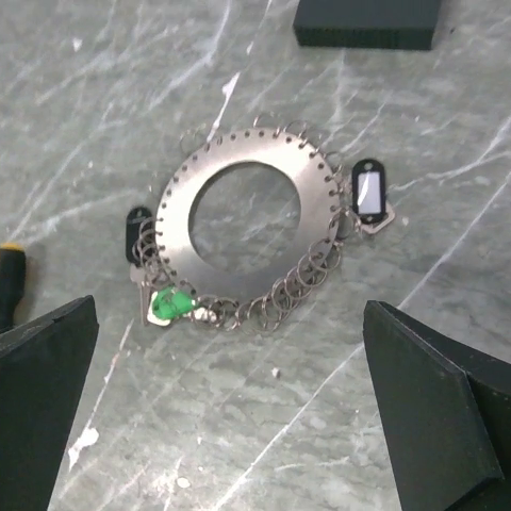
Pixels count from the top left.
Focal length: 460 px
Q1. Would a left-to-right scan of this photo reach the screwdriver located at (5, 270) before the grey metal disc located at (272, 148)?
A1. yes

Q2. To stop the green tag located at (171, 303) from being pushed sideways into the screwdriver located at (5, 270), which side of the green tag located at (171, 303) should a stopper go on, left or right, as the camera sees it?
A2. left

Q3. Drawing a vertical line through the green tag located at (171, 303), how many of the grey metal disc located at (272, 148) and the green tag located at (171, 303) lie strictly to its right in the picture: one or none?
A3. one

